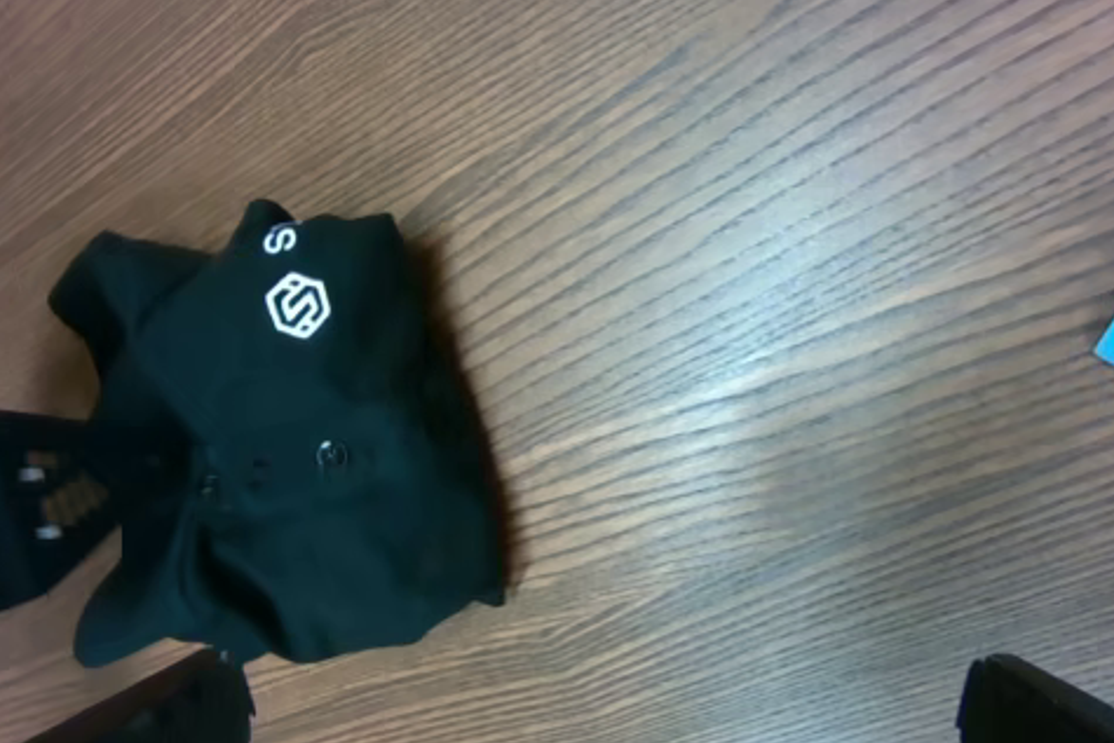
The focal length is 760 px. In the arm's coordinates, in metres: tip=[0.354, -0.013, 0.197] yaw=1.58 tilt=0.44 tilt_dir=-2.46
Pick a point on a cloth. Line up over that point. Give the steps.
Cloth: pixel (310, 537)
Spot straight below the gripper: (757, 458)
Gap right in the picture ≈ -0.166 m
Gap up in the picture ≈ -0.032 m
Picture right, in the arm's axes = (cos(yaw), sin(yaw)) = (cos(1.58), sin(1.58)) = (-0.009, 1.000)
Picture up, in the arm's axes = (-sin(yaw), cos(yaw)) = (-1.000, -0.009)
Move = gap right × picture right + gap up × picture up = -0.166 × (-0.009, 1.000) + (-0.032) × (-1.000, -0.009) = (0.033, -0.166) m
Target = tip + move = (0.354, -0.013) + (0.033, -0.166) = (0.387, -0.179) m
Distance to move = √(0.033² + (-0.166)²) = 0.169 m
Already lined up (within 0.02 m)? 0.169 ≥ 0.02, so no
